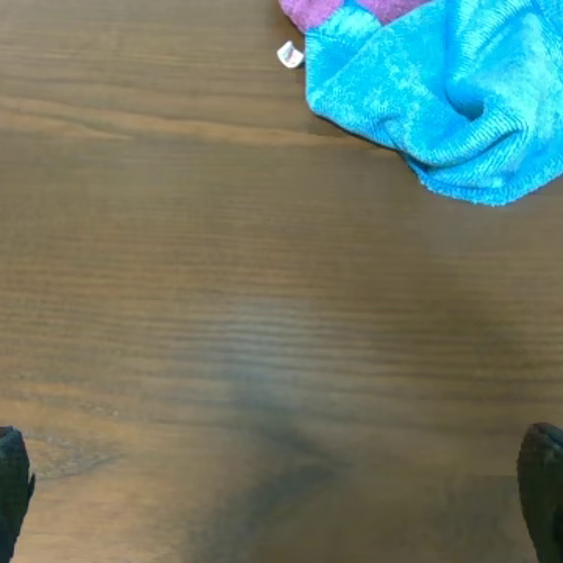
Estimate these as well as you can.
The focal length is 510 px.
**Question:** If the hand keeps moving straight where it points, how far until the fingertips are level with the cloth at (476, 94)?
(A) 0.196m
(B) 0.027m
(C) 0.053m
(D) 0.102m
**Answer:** A

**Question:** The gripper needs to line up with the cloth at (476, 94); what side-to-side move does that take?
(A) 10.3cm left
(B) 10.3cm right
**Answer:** B

